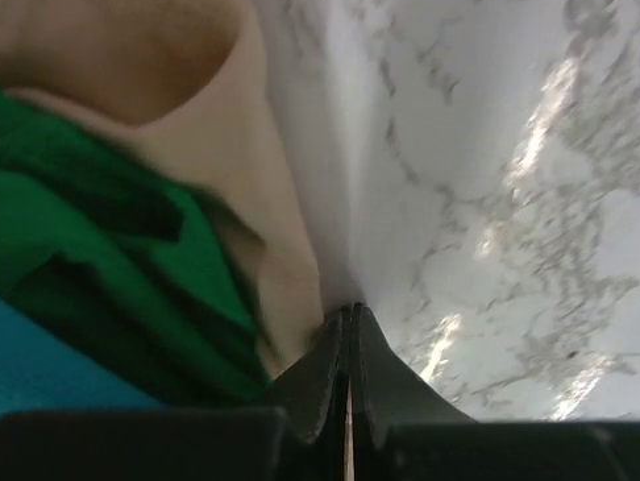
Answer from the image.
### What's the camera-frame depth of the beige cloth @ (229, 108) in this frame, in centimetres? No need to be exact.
roughly 10 centimetres

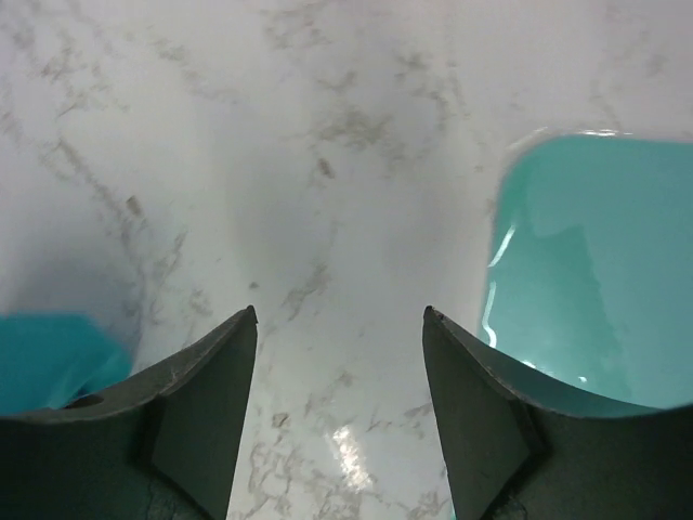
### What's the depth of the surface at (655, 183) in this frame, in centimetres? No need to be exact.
roughly 20 centimetres

